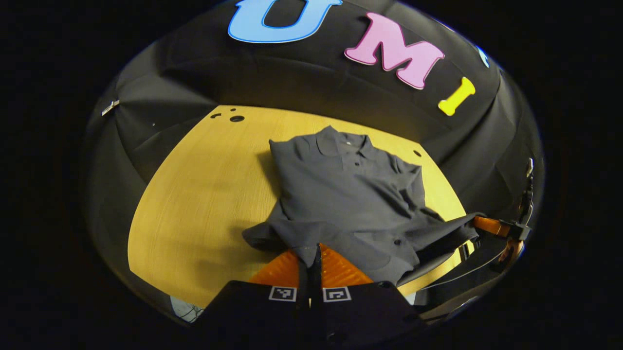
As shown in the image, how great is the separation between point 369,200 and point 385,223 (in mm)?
64

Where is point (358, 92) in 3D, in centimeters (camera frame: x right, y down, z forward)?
(17.7, -35.9, 47.6)

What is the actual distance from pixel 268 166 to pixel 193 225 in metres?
0.22

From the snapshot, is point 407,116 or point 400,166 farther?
point 407,116

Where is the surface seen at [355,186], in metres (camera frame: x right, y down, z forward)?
(0.089, 0.020, 0.304)

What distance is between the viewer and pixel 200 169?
291mm

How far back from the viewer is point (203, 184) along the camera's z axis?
0.882 ft

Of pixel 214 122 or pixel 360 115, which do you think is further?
pixel 360 115

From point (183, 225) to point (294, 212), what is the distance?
211 millimetres

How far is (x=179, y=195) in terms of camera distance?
0.23 metres

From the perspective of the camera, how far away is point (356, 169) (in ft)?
1.13

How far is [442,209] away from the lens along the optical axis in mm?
390

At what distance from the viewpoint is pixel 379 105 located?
1.698ft

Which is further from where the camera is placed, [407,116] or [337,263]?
[407,116]

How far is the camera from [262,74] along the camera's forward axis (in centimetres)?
40.1

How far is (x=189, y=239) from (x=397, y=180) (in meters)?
0.48

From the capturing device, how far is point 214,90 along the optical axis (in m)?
0.43

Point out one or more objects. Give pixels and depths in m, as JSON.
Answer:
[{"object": "bench", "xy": [194, 204], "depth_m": 0.234}, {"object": "dark grey shirt", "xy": [348, 194], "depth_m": 0.284}]
